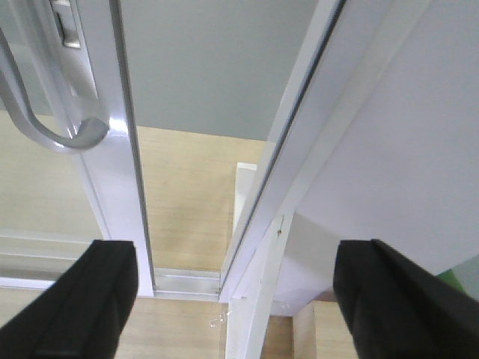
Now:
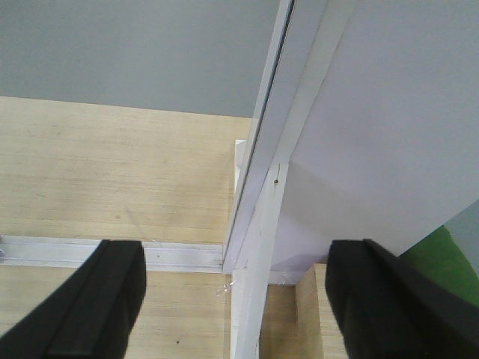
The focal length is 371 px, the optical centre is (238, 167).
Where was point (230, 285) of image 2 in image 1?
[227, 315]
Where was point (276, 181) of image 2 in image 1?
[279, 231]
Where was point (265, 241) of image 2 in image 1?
[265, 289]
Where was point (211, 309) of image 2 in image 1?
[206, 339]
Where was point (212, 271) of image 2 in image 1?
[208, 299]
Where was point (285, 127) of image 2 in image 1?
[292, 184]
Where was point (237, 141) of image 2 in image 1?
[239, 164]
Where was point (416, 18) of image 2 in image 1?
[433, 97]
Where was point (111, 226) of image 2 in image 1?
hidden
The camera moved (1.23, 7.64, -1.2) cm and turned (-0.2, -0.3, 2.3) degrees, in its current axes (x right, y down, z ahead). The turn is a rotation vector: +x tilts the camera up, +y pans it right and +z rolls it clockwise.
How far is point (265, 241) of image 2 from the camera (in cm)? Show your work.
In image 1: (265, 289)
Lens distortion: small
With the camera's turn undone = (265, 289) rotated by (0.2, 0.3, -2.3) degrees = (272, 286)
Parallax in y = 286 - 241 = 45 px
Pixels from centre = 286 - 167 = 119 px
Depth = (focal length × move down - pixels from centre × move ahead) / parallax = (371 × 7.64 - 119 × (-1.2)) / 45 = (2834.44 - (-142.8)) / 45 = 2977.24 / 45 = 66.2 cm
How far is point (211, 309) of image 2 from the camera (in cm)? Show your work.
In image 1: (206, 339)
Lens distortion: small
With the camera's turn undone = (206, 339) rotated by (0.2, 0.3, -2.3) degrees = (215, 338)
Parallax in y = 338 - 309 = 29 px
Pixels from centre = 338 - 167 = 171 px
Depth = (focal length × move down - pixels from centre × move ahead) / parallax = (371 × 7.64 - 171 × (-1.2)) / 29 = (2834.44 - (-205.2)) / 29 = 3039.64 / 29 = 104.8 cm
